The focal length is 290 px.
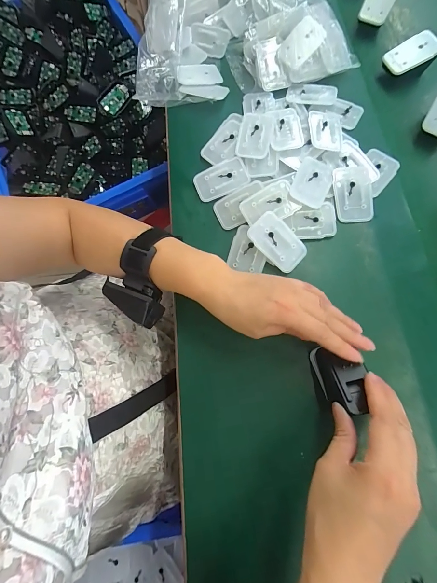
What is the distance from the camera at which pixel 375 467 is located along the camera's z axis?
21.1 cm

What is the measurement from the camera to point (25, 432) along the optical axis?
0.220 metres

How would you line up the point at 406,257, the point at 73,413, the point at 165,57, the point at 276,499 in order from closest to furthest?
the point at 73,413 → the point at 276,499 → the point at 406,257 → the point at 165,57

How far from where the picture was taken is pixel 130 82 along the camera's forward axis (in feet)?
1.733

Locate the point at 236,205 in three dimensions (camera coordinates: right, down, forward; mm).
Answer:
(23, -111, 345)

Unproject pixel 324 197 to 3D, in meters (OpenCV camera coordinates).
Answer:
(0.128, -0.118, 0.331)

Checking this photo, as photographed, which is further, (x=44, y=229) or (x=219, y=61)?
(x=219, y=61)

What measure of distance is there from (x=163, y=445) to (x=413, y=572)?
0.264 meters

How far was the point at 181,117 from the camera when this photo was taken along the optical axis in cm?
38.7

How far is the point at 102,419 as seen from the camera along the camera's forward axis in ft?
1.029

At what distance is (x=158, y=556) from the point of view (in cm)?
53.5

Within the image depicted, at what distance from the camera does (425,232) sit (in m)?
0.334

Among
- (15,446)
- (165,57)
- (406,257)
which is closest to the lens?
(15,446)

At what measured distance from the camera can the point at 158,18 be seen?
36.6 centimetres

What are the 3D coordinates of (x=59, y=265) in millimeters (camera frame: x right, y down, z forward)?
(-164, -31, 294)

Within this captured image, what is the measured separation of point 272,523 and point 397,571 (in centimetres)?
11.8

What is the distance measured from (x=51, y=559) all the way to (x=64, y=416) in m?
0.082

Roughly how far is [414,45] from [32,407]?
59.0cm

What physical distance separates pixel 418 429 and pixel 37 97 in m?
0.785

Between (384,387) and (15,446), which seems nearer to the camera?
(15,446)

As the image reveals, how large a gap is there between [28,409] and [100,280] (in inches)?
10.30

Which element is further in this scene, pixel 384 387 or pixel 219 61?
pixel 219 61

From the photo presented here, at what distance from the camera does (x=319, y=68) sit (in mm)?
351
